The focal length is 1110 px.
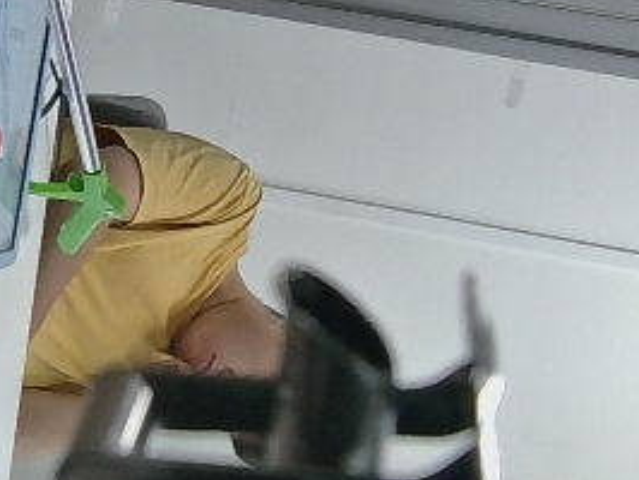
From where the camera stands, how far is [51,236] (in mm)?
1394

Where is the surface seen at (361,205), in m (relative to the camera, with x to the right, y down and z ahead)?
(0.097, -0.083, 2.627)

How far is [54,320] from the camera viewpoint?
1523mm

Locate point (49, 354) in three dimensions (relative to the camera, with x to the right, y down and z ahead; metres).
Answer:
(-0.381, 0.162, 1.556)

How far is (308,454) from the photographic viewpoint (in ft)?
0.759

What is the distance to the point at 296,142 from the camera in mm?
2591

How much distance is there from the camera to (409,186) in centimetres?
261.6

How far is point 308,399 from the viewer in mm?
235

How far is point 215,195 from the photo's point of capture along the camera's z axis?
5.269 ft

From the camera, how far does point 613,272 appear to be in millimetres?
2667

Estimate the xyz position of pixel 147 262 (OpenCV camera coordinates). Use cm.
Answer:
(-24.3, 3.3, 156.9)

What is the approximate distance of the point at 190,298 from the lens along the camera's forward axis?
5.445 ft
